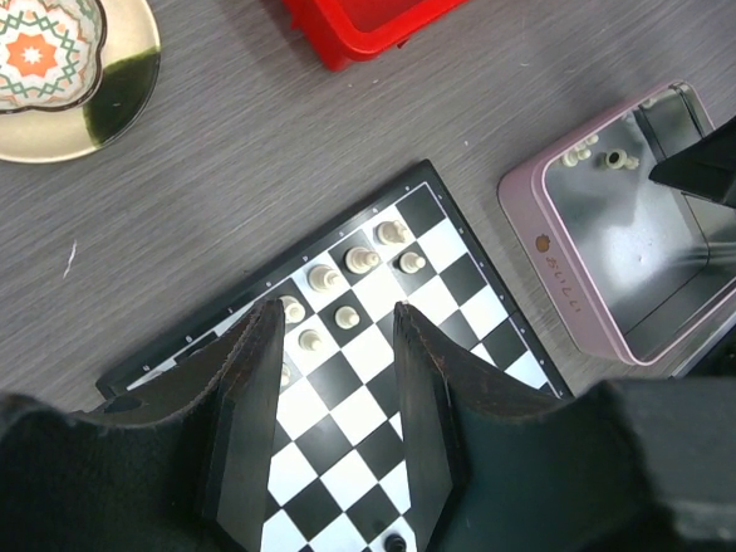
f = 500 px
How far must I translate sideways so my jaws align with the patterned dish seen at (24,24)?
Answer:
Left 19.9 cm.
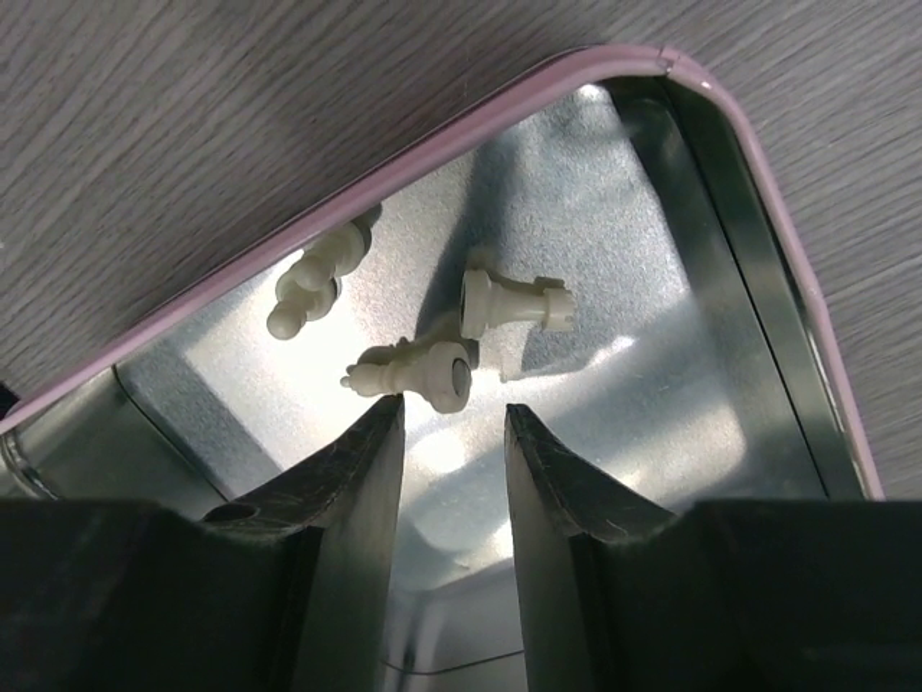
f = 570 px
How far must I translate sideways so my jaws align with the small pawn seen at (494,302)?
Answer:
Right 1.1 cm.
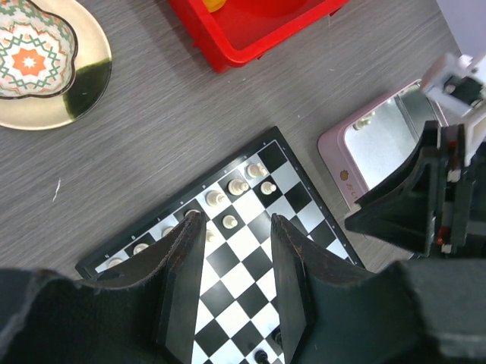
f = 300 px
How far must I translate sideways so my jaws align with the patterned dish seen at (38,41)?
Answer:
Left 20.3 cm.
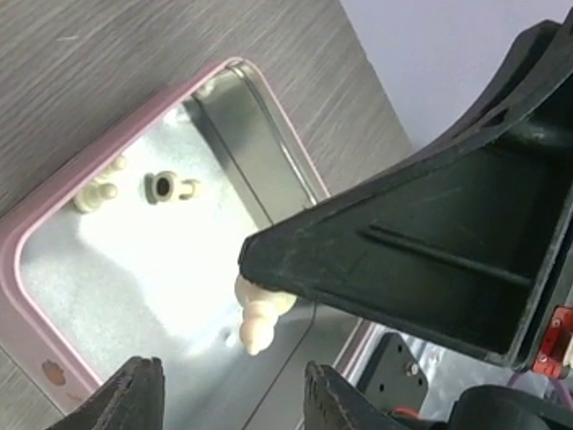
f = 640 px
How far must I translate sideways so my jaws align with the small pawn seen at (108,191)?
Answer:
Left 6.1 cm.
